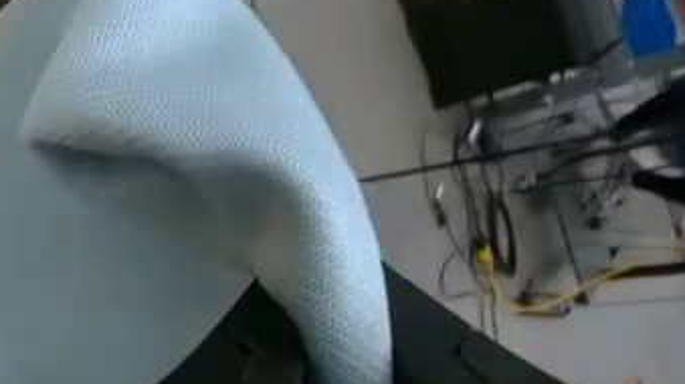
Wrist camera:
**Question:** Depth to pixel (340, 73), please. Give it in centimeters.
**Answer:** approximately 206.5 cm

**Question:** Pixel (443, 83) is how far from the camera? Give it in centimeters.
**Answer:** approximately 234.8 cm

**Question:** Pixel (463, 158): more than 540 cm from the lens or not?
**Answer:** nope

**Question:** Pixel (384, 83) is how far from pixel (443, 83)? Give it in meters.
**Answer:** approximately 0.235 m

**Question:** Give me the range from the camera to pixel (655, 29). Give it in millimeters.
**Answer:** approximately 2296 mm

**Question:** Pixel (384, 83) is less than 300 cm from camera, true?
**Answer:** yep

